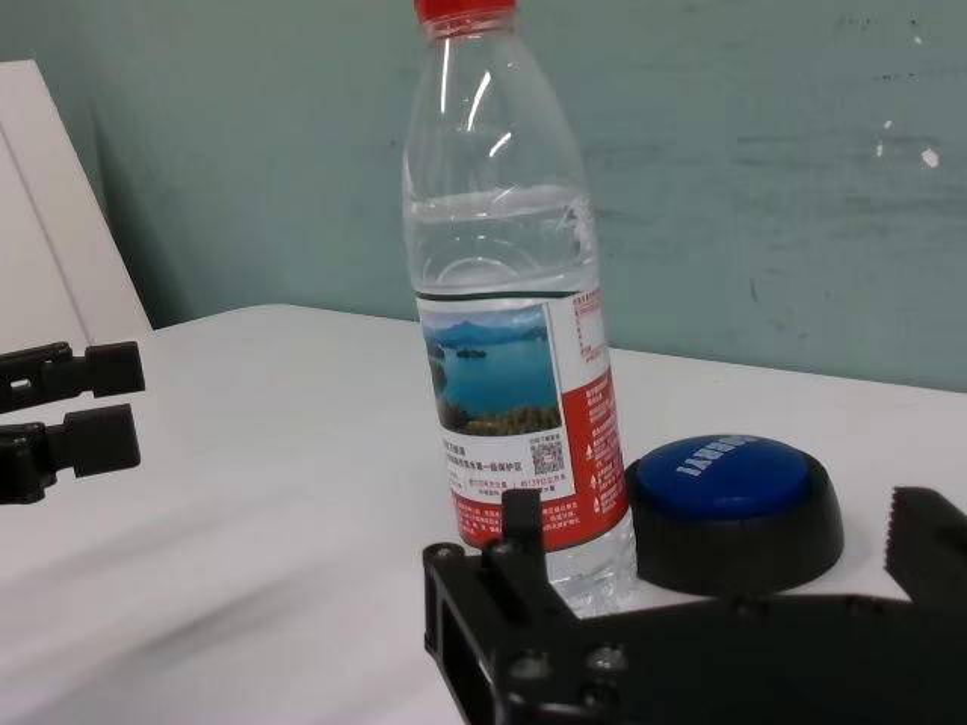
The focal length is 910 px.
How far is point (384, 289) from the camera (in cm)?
87.8
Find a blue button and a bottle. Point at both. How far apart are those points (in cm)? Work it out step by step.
Blue button: at (710, 476), depth ≈ 34.5 cm
Bottle: at (499, 222), depth ≈ 28.2 cm
Difference across the image ≈ 11.7 cm
Depth difference = 34.5 - 28.2 = 6.3 cm
Straight-line distance = sqrt(difference across the image^2 + depth difference^2) = sqrt(11.7^2 + 6.3^2) = 13.3 cm
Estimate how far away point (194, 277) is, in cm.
120.6
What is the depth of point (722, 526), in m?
0.329
